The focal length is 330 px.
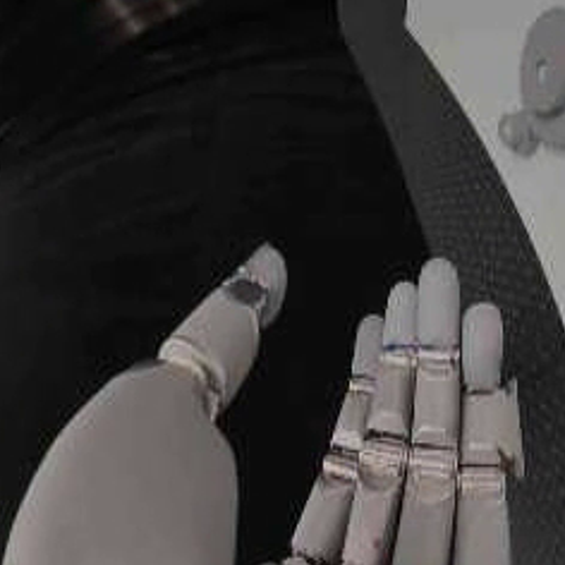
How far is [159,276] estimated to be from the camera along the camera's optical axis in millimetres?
802

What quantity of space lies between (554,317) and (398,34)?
324 millimetres

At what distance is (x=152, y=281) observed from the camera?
0.796 metres

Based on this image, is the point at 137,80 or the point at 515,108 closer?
the point at 515,108

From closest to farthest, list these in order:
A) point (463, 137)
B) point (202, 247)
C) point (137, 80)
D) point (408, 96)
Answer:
point (463, 137)
point (408, 96)
point (202, 247)
point (137, 80)

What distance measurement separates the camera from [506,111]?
18.9cm

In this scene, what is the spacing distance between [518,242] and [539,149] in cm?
5.6

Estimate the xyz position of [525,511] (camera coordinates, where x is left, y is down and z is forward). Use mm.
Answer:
(-179, 120, 173)

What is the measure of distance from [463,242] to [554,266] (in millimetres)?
120

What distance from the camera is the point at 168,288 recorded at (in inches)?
30.58

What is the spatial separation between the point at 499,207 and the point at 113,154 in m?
1.146

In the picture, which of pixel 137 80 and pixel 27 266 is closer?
pixel 27 266

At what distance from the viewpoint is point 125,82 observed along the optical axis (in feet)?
3.906

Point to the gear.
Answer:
(561,58)

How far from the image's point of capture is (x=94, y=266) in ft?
2.748

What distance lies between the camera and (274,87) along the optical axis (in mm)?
1111

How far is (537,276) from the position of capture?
17.7 cm

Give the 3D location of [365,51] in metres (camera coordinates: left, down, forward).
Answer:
(-0.134, -0.313, 0.508)
